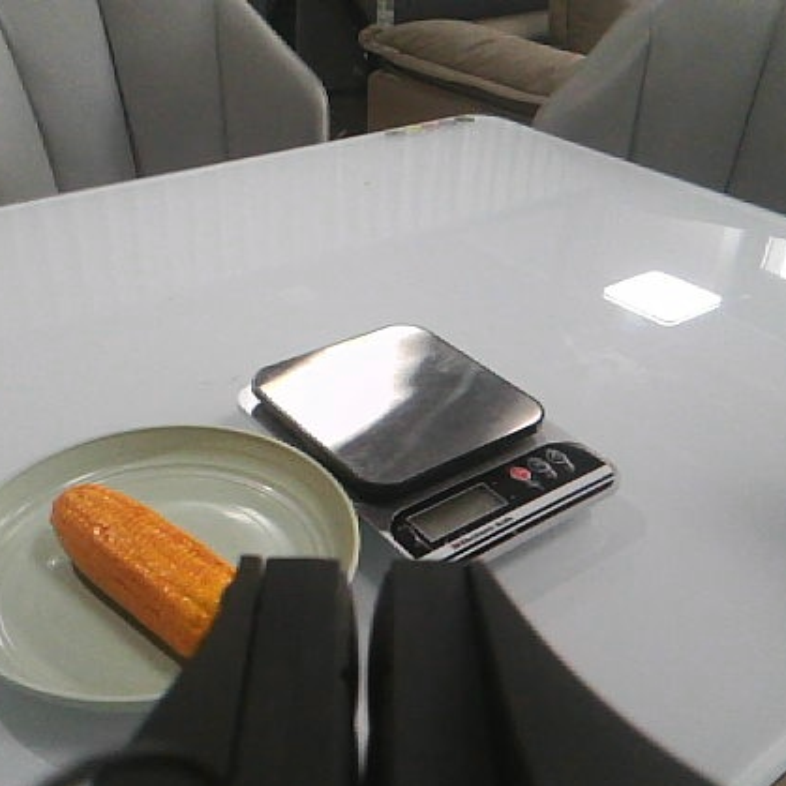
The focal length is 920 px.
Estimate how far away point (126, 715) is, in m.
0.399
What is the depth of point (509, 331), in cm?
70.5
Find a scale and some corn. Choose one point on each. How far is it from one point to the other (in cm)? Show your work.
Scale: pixel (449, 460), depth ≈ 50.0 cm
Corn: pixel (145, 561), depth ≈ 41.7 cm
Offset across the image ≈ 15.1 cm
Depth offset = 50.0 - 41.7 = 8.3 cm
Total distance = sqrt(offset across the image^2 + depth offset^2) = sqrt(15.1^2 + 8.3^2) = 17.2 cm
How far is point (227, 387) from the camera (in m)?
0.626
